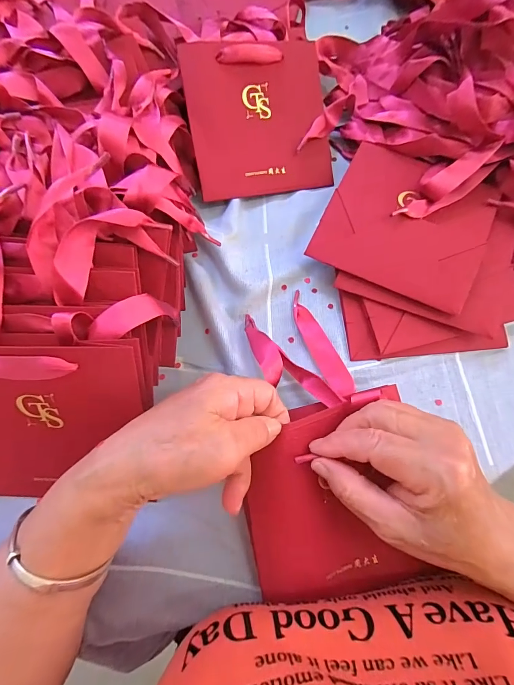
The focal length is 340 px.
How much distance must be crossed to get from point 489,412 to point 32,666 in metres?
0.36

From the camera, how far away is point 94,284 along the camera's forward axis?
0.22 meters

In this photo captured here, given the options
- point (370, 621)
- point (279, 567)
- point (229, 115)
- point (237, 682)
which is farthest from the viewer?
point (229, 115)

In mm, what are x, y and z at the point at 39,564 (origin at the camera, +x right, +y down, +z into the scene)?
(-114, 116, 177)

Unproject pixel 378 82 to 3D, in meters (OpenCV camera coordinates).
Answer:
(0.128, -0.276, 0.362)

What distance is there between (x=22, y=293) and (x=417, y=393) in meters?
0.31

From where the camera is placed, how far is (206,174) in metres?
0.34

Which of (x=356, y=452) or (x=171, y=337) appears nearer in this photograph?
(x=356, y=452)

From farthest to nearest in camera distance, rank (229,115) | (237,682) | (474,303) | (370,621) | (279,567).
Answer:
(229,115)
(474,303)
(279,567)
(370,621)
(237,682)

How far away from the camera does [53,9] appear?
1.122 ft

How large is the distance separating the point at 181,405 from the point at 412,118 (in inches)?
13.93

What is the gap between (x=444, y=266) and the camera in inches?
11.42

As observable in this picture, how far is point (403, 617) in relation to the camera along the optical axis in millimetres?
208

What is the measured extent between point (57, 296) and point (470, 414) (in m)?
0.33

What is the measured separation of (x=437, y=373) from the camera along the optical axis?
0.987 feet

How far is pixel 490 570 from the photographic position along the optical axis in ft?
0.64

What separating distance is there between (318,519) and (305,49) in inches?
17.16

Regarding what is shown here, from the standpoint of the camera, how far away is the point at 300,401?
290 mm

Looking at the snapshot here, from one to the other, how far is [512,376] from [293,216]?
0.25 m

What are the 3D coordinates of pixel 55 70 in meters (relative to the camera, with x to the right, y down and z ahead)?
(-0.177, -0.239, 0.297)

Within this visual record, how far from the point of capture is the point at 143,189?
228 millimetres

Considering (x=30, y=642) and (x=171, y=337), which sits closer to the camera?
(x=30, y=642)

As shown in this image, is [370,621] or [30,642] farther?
[370,621]
